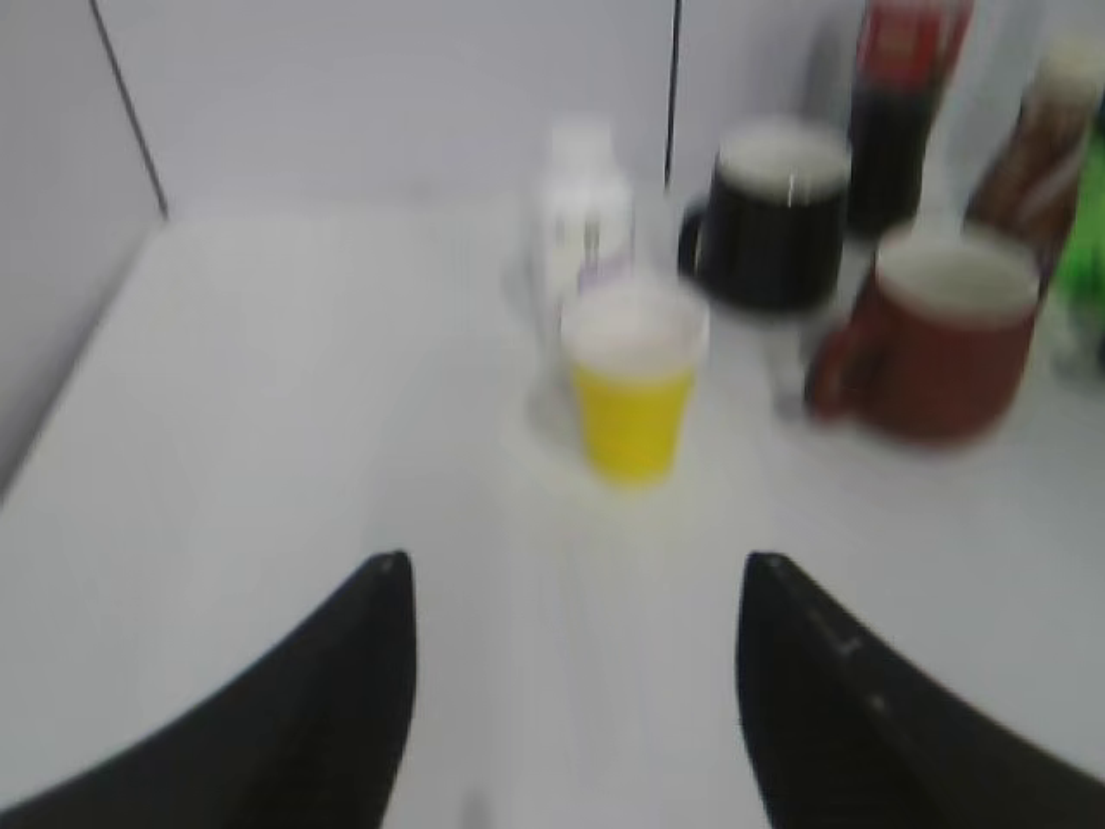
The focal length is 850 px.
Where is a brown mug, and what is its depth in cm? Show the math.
Pixel: (926, 363)
Endpoints: (901, 437), (949, 232)
Span in pixels = √((949 - 901)² + (437 - 232)²) = 211 px
True span ≈ 11.3 cm
Depth = focal length · true span / span in pixels = 850 · 11.3 / 211 = 45.5 cm
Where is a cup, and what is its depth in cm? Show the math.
Pixel: (762, 246)
Endpoints: (703, 205), (845, 225)
Span in pixels = √((845 - 703)² + (225 - 205)²) = 143 px
True span ≈ 8.6 cm
Depth = focal length · true span / span in pixels = 850 · 8.6 / 143 = 51.1 cm
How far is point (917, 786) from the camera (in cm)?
6.9
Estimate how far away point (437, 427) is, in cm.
47.4
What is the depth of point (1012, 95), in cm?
65.1
